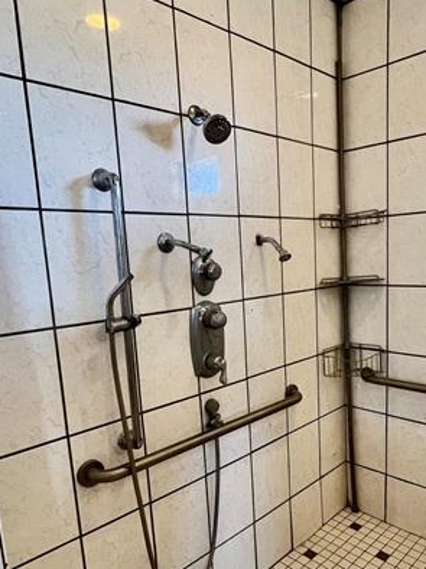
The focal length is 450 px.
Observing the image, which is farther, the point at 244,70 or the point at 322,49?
the point at 322,49

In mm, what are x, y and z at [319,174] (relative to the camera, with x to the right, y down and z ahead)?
(413, -402, 1710)

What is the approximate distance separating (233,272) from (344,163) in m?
0.73

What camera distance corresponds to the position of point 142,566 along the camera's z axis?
1.20 metres

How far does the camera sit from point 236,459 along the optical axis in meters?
1.44

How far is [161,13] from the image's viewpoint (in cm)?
125

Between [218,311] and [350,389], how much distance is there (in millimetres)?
900

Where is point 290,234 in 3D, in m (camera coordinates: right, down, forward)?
(0.29, -0.16, 1.60)

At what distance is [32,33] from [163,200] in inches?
17.0

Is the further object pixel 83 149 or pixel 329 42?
pixel 329 42

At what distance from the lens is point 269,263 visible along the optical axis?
1.52 metres

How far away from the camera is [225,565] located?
1409mm

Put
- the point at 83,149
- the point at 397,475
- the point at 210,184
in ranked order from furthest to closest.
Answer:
1. the point at 397,475
2. the point at 210,184
3. the point at 83,149

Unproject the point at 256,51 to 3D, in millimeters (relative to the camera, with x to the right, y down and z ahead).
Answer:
(149, -715, 1491)

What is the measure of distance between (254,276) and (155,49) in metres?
0.68

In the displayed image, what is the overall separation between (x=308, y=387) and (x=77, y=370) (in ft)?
3.06

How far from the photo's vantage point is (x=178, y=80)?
1.29 m

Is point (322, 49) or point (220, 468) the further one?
point (322, 49)

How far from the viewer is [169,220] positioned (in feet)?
4.13

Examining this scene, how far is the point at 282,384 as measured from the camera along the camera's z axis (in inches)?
62.0

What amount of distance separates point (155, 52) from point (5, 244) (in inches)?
24.8

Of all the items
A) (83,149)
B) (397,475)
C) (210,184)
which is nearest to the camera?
(83,149)

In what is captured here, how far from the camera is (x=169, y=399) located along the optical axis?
1.26 m
